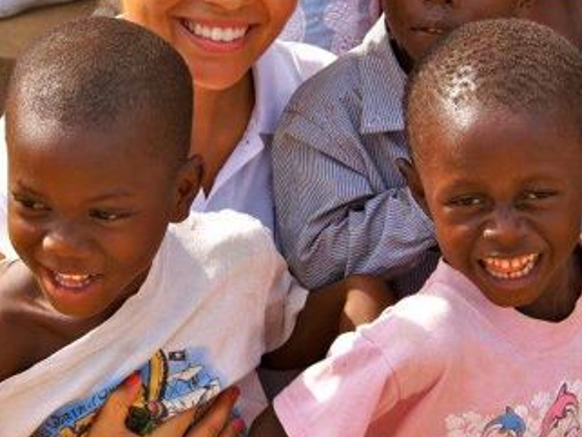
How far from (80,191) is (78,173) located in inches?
0.9

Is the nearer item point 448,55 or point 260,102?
point 448,55

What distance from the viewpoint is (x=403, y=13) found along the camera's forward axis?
7.44ft

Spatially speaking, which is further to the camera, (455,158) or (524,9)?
(524,9)

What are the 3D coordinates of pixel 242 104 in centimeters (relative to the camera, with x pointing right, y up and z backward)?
(-7, 16, -223)

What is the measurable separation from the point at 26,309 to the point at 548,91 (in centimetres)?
65

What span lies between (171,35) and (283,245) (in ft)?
1.04

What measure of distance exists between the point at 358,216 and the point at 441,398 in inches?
11.1

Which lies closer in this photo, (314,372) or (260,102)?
(314,372)

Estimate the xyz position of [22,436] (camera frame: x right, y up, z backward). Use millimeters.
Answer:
(-316, -256, -1884)

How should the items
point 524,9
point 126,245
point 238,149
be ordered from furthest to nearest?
point 524,9 → point 238,149 → point 126,245

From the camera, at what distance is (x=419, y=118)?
1893mm

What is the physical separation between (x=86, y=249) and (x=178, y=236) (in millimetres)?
192

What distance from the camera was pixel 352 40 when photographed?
303cm

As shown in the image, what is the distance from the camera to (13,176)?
180cm

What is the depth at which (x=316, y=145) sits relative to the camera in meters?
2.12

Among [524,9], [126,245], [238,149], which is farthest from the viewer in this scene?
[524,9]

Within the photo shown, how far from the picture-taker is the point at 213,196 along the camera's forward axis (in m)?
2.17

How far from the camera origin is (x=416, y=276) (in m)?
2.12

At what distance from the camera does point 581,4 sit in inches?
121

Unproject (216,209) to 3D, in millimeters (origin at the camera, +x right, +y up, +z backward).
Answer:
(-101, 12, -2170)

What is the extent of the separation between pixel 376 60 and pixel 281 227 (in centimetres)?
27

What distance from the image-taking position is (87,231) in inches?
70.1
